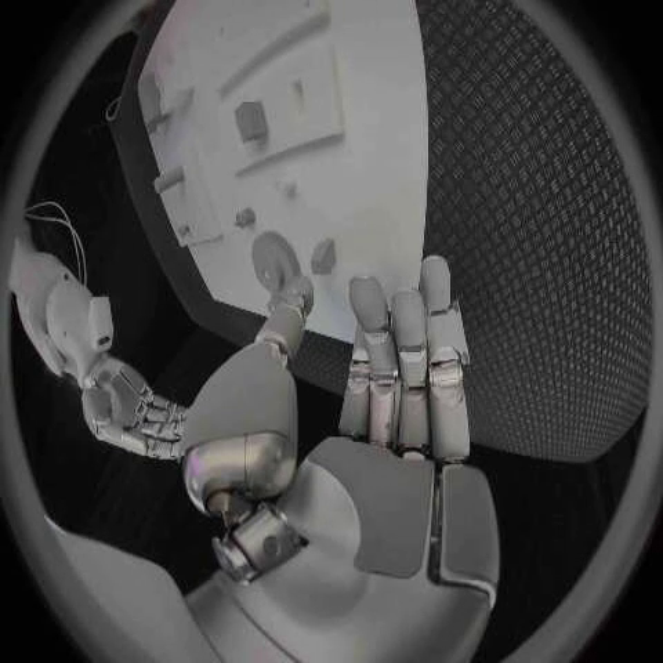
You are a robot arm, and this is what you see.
| closest between the spot at pixel (x=322, y=252) and the spot at pixel (x=394, y=183) | the spot at pixel (x=394, y=183) |
| the spot at pixel (x=493, y=430) observed depth | 7.2 inches |
| the spot at pixel (x=213, y=325) to the spot at pixel (x=321, y=166) dist | 18.5 inches |
| closest between the spot at pixel (x=213, y=325) and the spot at pixel (x=301, y=203) | the spot at pixel (x=301, y=203) |
| depth reading for the spot at pixel (x=223, y=151) | 5.0 inches |
| the spot at pixel (x=321, y=166) observed depth | 4.5 inches |
| measured distance the spot at pixel (x=322, y=252) to the spot at pixel (x=223, y=151) | 5.2 inches |
